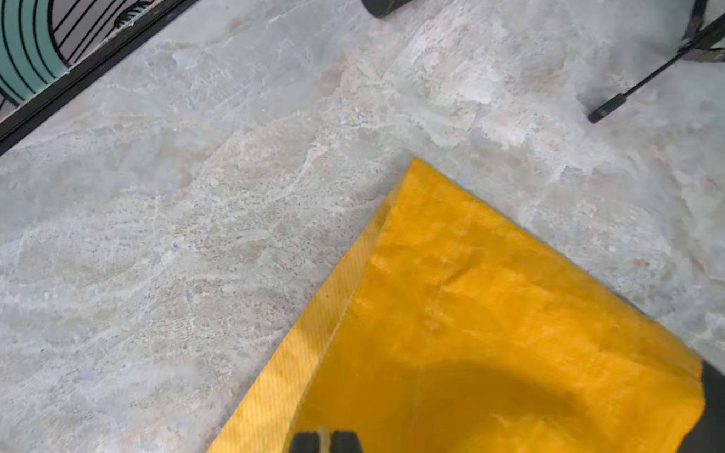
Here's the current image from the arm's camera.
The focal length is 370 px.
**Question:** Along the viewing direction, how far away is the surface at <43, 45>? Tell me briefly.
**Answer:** That's 9.5 inches.

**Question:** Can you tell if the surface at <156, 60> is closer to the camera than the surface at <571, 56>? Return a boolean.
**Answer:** True

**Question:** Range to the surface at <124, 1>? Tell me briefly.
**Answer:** Estimated at 10.7 inches.

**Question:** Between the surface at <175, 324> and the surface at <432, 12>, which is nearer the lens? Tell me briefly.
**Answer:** That would be the surface at <175, 324>.

